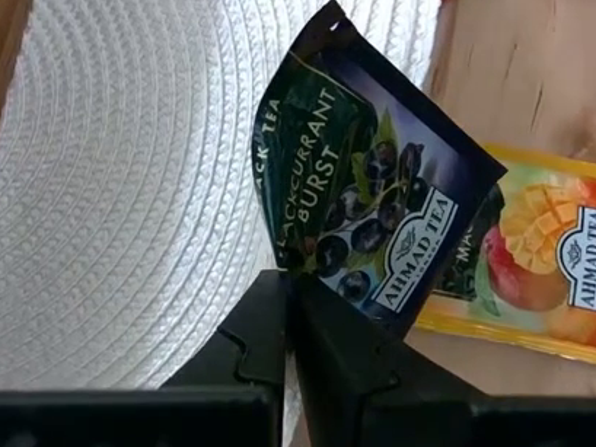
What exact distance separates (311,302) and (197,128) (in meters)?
0.09

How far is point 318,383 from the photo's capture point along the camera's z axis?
81 mm

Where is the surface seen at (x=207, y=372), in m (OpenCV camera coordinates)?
(-0.012, 0.020, 0.062)

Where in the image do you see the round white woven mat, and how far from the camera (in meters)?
[123,169], 0.156 meters

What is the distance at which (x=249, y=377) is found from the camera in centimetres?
6.1

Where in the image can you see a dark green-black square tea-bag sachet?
(369, 198)

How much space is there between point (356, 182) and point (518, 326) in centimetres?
8.7

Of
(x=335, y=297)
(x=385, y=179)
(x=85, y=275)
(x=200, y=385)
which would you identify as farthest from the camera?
(x=85, y=275)

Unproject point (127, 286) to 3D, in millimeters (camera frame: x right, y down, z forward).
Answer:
(-57, 21, 154)

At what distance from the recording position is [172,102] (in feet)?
0.52

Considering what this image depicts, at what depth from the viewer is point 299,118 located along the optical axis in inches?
3.83

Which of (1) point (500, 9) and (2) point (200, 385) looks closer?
(2) point (200, 385)

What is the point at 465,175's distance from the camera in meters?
0.12

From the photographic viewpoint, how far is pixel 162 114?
157 millimetres

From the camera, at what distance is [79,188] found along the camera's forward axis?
6.08 inches

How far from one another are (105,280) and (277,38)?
0.331 feet

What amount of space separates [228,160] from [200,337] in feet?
0.19

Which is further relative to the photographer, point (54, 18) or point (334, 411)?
point (54, 18)

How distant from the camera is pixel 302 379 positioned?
3.61 inches
